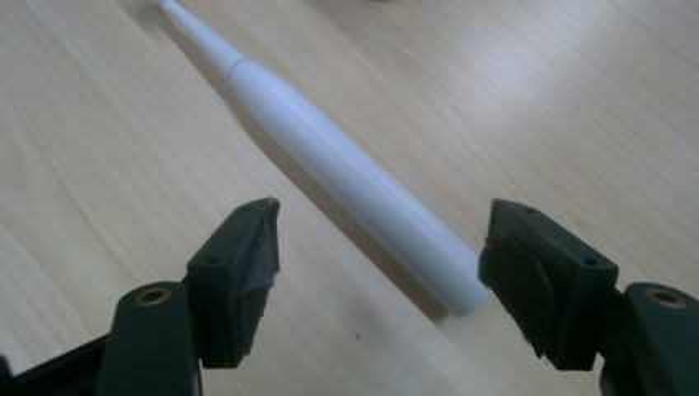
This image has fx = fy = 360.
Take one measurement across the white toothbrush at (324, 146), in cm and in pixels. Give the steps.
Actual size ≈ 2.5 cm
Endpoints: (303, 169), (341, 130)
Size in pixels = sqrt((341 - 303)^2 + (169 - 130)^2) = 54 px
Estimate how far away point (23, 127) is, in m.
0.154
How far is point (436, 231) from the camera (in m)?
0.150
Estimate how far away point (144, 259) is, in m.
0.144
